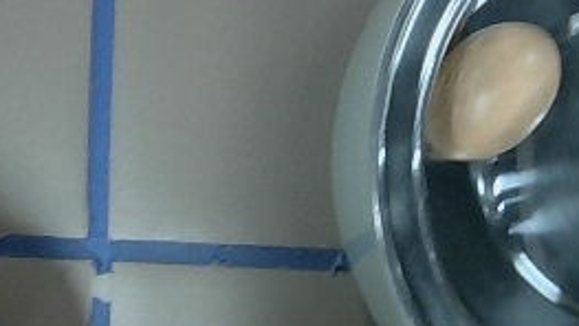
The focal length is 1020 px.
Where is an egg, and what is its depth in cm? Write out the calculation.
Pixel: (498, 80)
Opposite edges: (493, 25), (493, 155)
Span in pixels = 155 - 25 = 130 px
Physical span ~ 5.0 cm
Depth = focal length * physical span / span in pixels = 1020 * 5.0 / 130 = 39.2 cm
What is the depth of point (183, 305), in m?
0.48
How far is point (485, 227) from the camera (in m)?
0.44
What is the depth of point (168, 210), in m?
0.48
